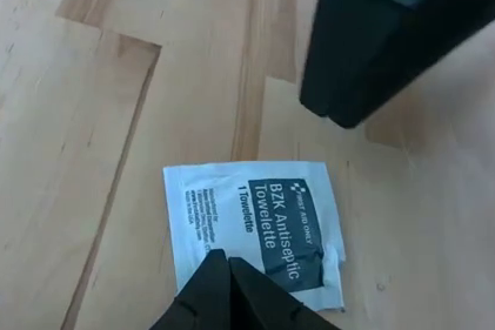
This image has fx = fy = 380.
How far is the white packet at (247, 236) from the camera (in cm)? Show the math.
Real size ≈ 4.8 cm
Edge pixels: (172, 236), (341, 236)
Apparent size = 341 − 172 = 169 px
Distance = focal length × real size / apparent size = 380 × 4.8 / 169 = 10.8 cm
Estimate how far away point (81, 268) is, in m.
0.088
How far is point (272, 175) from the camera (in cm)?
10.9
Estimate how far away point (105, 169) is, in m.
0.099
